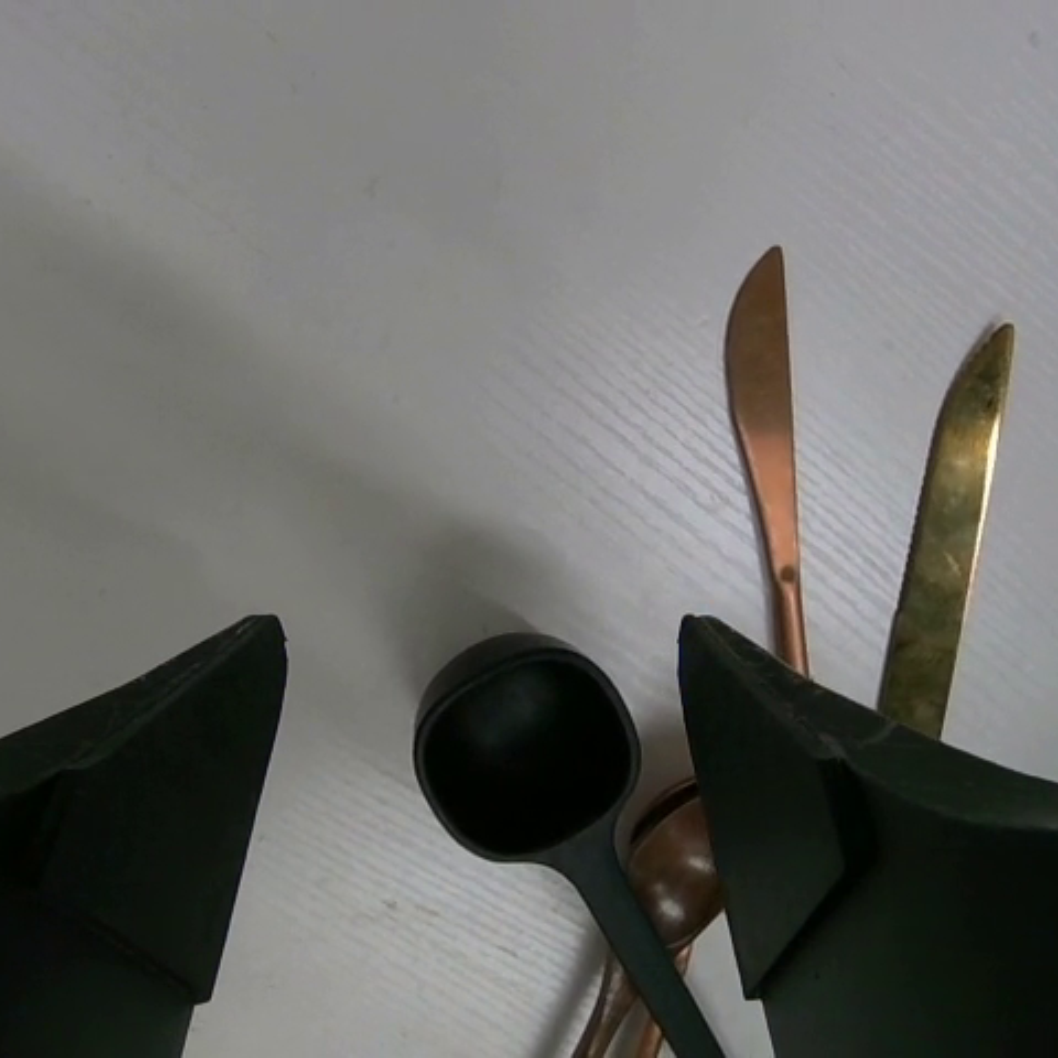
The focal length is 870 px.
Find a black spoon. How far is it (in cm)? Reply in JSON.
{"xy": [525, 732], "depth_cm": 18.5}
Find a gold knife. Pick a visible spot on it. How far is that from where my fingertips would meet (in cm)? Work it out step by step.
Where the fingertips would meet: at (475, 635), depth: about 14.9 cm
Gold knife: at (926, 629), depth: about 21.2 cm
Forward = object depth - fingertip depth = 21.2 - 14.9 = 6.3 cm
Right of the fingertips: about 10.9 cm
Down from the fingertips: about 0.6 cm
Total distance = sqrt(forward^2 + right^2 + down^2) = sqrt(6.3^2 + 10.9^2 + 0.6^2) = 12.6 cm
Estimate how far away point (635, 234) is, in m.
0.190
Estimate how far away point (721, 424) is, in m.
0.199
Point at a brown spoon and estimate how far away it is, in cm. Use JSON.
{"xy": [671, 871], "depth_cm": 19.2}
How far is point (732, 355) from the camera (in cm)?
19.7
